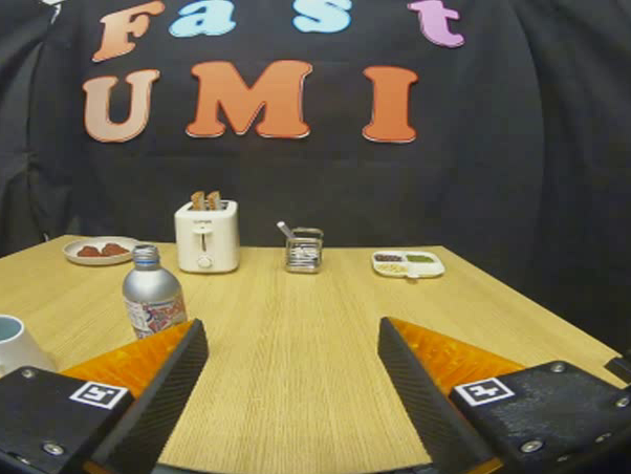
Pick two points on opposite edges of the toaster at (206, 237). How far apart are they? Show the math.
True span ≈ 14.8 cm
Edge pixels: (177, 239), (238, 235)
Span in the image = √((238 − 177)² + (239 − 235)²) = 61 px
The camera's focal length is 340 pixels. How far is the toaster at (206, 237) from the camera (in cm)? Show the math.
Distance = focal length × true span / span in the image = 340 × 14.8 / 61 = 82.5 cm
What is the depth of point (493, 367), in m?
0.09
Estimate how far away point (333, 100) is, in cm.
99.1
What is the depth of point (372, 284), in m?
0.71
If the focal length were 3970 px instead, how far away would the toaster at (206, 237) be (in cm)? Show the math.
Distance = focal length × true span / span in the image = 3970 × 14.8 / 61 = 963.2 cm
